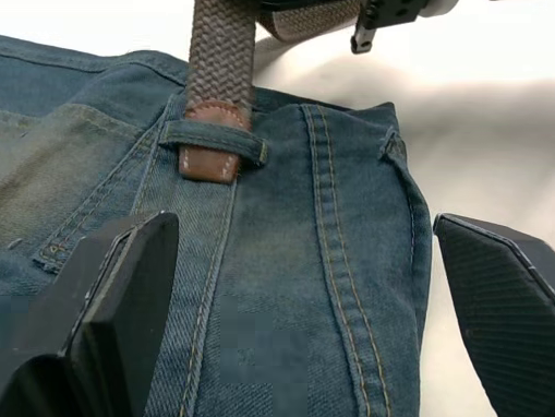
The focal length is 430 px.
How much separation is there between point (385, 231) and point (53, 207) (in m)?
0.14

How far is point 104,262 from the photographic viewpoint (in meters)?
0.07

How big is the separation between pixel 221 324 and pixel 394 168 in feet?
0.38

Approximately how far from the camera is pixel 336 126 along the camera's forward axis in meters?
0.23

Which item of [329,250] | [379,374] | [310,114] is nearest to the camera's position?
[379,374]

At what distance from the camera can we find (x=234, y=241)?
7.06 inches

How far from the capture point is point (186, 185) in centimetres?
20.1

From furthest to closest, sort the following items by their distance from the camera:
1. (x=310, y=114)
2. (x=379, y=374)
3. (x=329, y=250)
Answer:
(x=310, y=114), (x=329, y=250), (x=379, y=374)

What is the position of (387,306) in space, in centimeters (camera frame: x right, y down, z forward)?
(4.0, 3.6, 15.6)

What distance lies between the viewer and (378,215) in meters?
0.19

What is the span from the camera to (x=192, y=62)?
221mm

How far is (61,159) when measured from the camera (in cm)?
19.7

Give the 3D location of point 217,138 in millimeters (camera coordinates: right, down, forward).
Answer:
(-29, -33, 206)

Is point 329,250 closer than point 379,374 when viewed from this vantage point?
No

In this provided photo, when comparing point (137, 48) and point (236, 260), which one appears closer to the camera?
point (236, 260)

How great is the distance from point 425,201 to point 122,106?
0.539 feet

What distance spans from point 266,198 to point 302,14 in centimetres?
11.4

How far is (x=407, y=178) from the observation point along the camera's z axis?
0.20 m

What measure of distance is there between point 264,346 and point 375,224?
0.251ft

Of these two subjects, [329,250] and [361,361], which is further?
[329,250]

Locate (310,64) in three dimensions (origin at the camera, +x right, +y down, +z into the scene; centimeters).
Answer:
(2.1, -9.6, 29.2)

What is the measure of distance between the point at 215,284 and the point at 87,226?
6.1cm

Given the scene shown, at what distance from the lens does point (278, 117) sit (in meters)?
0.24
